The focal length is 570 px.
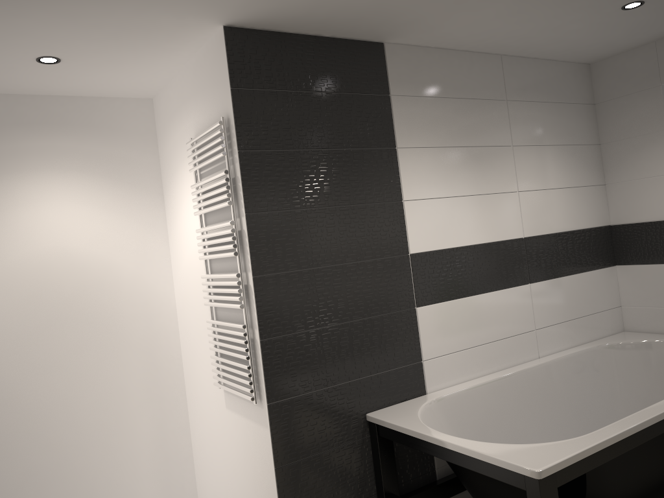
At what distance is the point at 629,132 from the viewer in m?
3.78

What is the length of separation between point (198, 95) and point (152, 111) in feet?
2.60

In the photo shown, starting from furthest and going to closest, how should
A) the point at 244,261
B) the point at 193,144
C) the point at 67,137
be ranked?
the point at 67,137 > the point at 193,144 > the point at 244,261

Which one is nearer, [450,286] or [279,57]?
[279,57]

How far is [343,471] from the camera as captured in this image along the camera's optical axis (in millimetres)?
2684

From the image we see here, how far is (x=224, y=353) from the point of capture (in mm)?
2766

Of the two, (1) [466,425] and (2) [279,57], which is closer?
(2) [279,57]

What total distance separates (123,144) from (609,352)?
326cm

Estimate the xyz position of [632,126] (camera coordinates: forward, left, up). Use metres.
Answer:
(3.76, -1.96, 0.68)

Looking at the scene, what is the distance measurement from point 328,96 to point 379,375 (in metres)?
1.39

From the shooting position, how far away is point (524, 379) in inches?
128

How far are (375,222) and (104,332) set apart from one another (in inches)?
66.8

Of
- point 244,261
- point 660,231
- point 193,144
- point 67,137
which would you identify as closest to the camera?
point 244,261

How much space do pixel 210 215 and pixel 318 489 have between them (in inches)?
55.0

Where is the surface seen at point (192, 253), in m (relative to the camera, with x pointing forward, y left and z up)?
(3.17, 0.77, -0.13)

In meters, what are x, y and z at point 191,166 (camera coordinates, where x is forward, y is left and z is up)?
(3.06, 0.75, 0.34)

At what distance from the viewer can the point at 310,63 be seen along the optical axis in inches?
109

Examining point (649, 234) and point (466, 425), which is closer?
point (466, 425)

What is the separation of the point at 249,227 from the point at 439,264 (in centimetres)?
111

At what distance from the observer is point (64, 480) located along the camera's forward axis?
3130 millimetres

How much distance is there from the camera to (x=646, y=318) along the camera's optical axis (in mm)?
3794

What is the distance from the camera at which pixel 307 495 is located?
2573mm

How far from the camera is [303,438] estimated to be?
2.59 m
